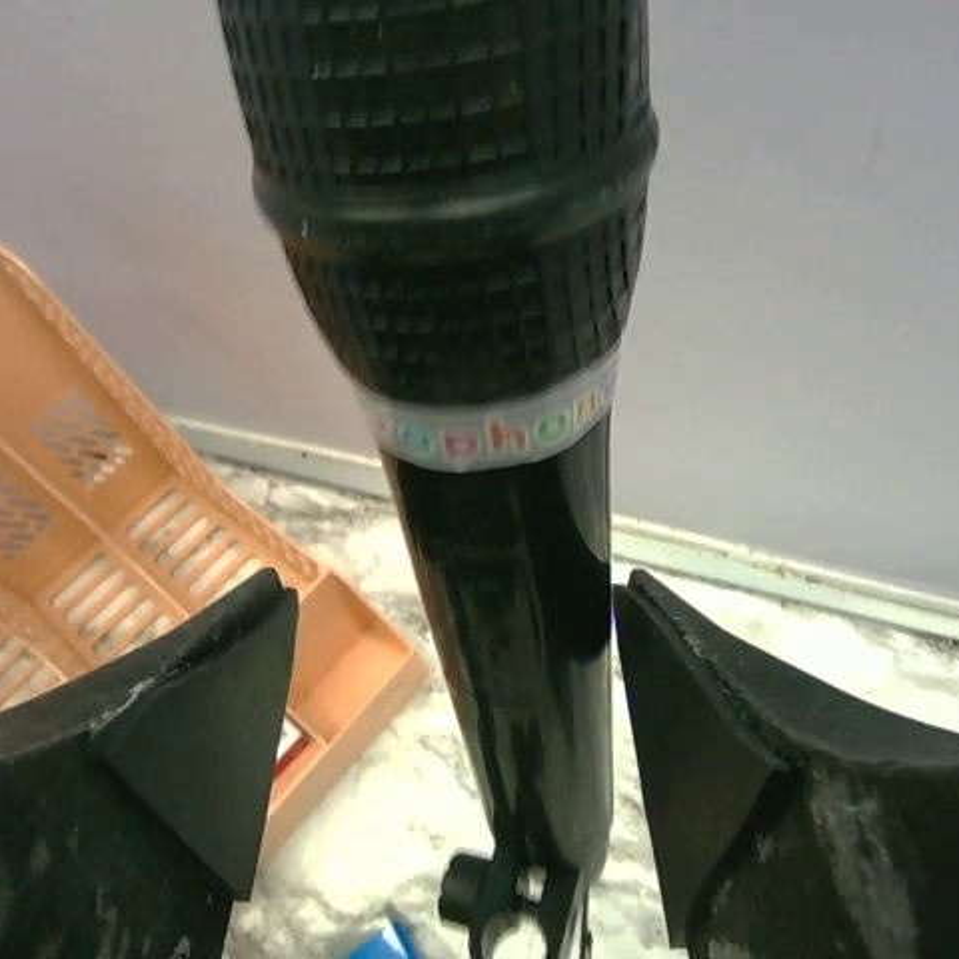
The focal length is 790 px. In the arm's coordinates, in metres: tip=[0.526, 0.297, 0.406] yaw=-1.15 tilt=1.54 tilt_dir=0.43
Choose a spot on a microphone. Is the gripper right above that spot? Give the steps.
Microphone: at (452, 150)
Going straight down, the gripper lands at: (453, 587)
Gap right in the image ≈ 0.020 m
Gap up in the image ≈ -0.012 m (measured parallel to the ground, though from here the point appears above the landing spot)
Image right, in the arm's axes = (cos(yaw), sin(yaw)) = (cos(-1.15), sin(-1.15)) = (0.408, -0.913)
Image up, in the arm's axes = (-sin(yaw), cos(yaw)) = (0.913, 0.408)
Move = gap right × image right + gap up × image up = 0.020 × (0.408, -0.913) + (-0.012) × (0.913, 0.408) = (-0.003, -0.023) m
Target = tip + move = (0.526, 0.297) + (-0.003, -0.023) = (0.523, 0.274) m
Distance to move = √((-0.003)² + (-0.023)²) = 0.023 m
Lined up (within 0.02 m)? 0.023 ≥ 0.02, so no
